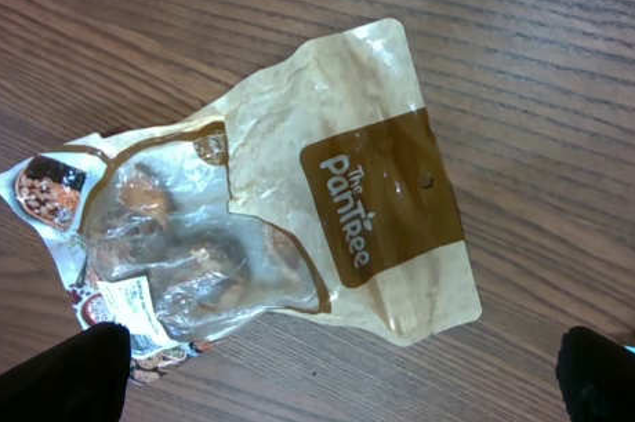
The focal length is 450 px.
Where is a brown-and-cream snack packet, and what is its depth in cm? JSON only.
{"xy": [305, 228], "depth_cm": 20.6}
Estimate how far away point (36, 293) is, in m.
0.292
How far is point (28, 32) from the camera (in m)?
0.246
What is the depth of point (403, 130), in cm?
21.0
